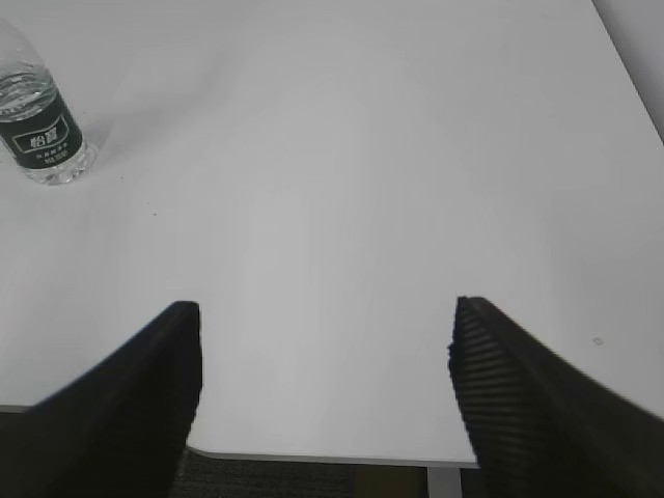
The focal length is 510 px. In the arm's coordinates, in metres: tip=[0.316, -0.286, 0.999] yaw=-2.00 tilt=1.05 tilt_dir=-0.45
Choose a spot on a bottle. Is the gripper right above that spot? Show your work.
Bottle: pixel (39, 132)
Going straight down, the gripper lands: below the image
Gap right in the image ≈ -0.207 m
Gap up in the image ≈ 0.240 m
Image right, in the arm's axes = (cos(yaw), sin(yaw)) = (cos(-2.00), sin(-2.00)) = (-0.416, -0.909)
Image up, in the arm's axes = (-sin(yaw), cos(yaw)) = (0.909, -0.416)
Move = gap right × image right + gap up × image up = -0.207 × (-0.416, -0.909) + 0.240 × (0.909, -0.416) = (0.304, 0.088) m
Target = tip + move = (0.316, -0.286) + (0.304, 0.088) = (0.620, -0.198) m
Distance to move = √(0.304² + 0.088²) = 0.316 m
Lined up (within 0.02 m)? 0.316 ≥ 0.02, so no
